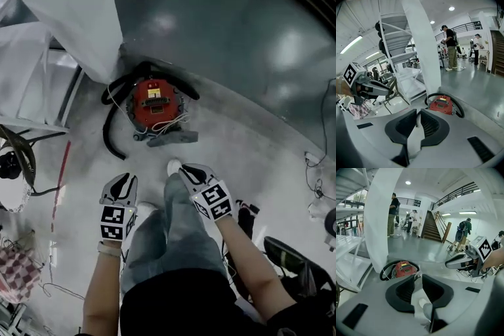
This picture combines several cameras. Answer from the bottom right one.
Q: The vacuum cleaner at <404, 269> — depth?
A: 54.5 cm
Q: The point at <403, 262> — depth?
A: 66.5 cm
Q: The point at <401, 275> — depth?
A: 48.0 cm
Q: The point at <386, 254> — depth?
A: 82.2 cm
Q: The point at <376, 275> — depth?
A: 68.2 cm
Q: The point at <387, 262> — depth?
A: 86.5 cm
